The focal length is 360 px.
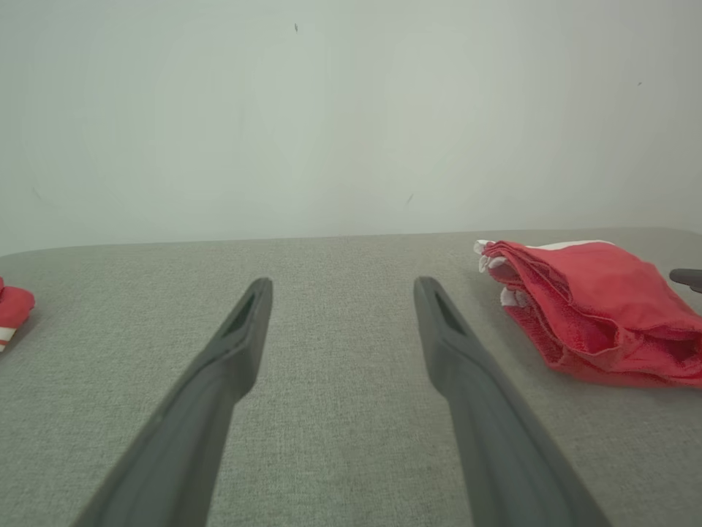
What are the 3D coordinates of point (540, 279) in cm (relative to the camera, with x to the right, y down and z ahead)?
(13.5, 1.1, 25.5)

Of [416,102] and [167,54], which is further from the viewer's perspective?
[416,102]

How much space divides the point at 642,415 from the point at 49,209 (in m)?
0.757

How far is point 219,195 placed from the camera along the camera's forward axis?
0.566m

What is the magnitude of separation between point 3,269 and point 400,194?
1.810 feet

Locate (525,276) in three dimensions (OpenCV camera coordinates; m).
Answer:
(0.127, 0.009, 0.261)

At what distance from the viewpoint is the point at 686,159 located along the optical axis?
0.677m

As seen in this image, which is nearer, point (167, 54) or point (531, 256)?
point (531, 256)

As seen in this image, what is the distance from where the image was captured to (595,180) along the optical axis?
666 mm

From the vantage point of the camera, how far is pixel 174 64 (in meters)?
0.480

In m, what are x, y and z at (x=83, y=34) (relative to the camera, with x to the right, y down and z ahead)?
(-0.352, -0.303, 0.447)

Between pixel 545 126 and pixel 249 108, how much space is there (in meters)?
0.482

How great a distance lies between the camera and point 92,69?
46.5cm

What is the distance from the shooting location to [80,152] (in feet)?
1.655

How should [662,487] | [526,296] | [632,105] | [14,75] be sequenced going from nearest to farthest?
[662,487] → [526,296] → [14,75] → [632,105]

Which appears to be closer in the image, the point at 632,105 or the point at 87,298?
the point at 87,298

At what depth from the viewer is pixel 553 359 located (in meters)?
0.245

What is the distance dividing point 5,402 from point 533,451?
30.2cm

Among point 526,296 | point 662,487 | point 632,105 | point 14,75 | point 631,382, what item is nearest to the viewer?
point 662,487

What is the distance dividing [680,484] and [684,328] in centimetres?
9.3

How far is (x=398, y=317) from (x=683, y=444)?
7.90 inches

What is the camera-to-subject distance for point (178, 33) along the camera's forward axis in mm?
467

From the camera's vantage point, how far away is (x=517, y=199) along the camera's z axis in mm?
657
